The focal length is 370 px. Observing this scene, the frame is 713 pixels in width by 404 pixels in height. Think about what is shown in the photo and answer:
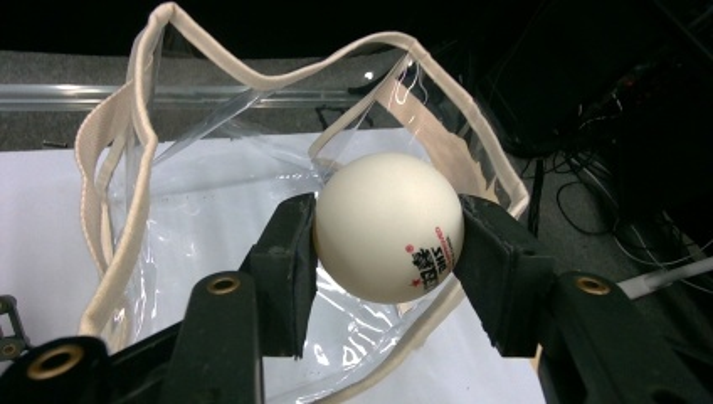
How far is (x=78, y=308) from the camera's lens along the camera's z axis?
28.2 cm

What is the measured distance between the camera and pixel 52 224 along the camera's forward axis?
0.305 meters

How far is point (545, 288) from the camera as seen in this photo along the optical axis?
0.070 meters

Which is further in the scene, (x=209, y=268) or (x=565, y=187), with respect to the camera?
(x=565, y=187)

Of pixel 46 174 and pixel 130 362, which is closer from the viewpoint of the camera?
pixel 130 362

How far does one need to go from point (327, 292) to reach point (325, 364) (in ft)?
0.213

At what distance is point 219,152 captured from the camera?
388 millimetres

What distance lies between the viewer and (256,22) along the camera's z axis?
1.058 metres

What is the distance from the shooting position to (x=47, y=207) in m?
0.310

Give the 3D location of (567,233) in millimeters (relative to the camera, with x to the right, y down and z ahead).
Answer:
(843, 121, 1440)

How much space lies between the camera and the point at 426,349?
0.353 meters

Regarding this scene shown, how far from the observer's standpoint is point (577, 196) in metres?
1.569

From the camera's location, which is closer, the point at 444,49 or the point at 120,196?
the point at 120,196

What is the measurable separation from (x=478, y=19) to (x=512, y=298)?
1462 mm

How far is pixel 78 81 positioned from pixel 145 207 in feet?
4.421

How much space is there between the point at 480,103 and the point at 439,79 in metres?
1.379

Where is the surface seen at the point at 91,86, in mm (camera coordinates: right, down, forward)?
(-837, -368, 1150)
